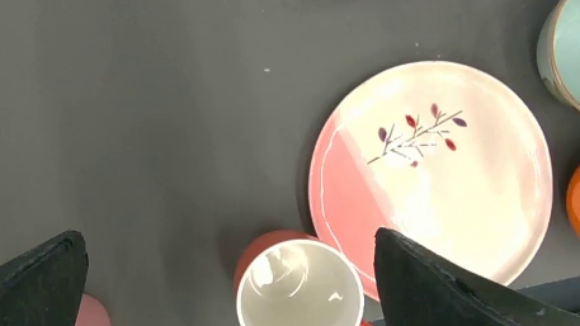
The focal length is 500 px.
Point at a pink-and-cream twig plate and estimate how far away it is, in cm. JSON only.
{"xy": [430, 151], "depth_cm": 41.4}
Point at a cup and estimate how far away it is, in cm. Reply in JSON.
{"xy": [298, 291], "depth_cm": 40.2}
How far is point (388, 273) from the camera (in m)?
0.134
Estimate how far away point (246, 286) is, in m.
0.349
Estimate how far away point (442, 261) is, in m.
0.111
